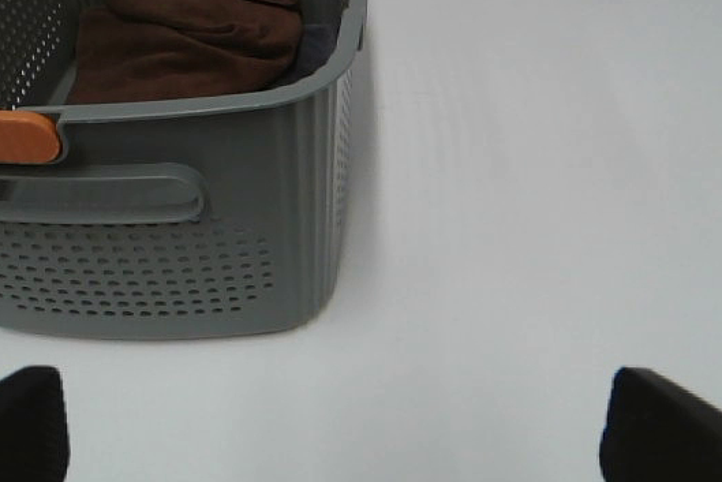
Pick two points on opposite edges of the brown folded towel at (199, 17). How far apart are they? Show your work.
Real size ~ 17.1 cm
Edges: (79, 23), (301, 13)
Size in pixels = sqrt((301 - 79)**2 + (23 - 13)**2) = 222 px
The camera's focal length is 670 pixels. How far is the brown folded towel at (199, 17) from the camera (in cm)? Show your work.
Distance = focal length * real size / size in pixels = 670 * 17.1 / 222 = 51.6 cm
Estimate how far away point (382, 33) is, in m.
0.57
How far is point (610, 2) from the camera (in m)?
0.59
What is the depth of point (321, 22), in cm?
54.2
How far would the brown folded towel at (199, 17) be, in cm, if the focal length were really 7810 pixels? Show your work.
Distance = focal length * real size / size in pixels = 7810 * 17.1 / 222 = 601.6 cm
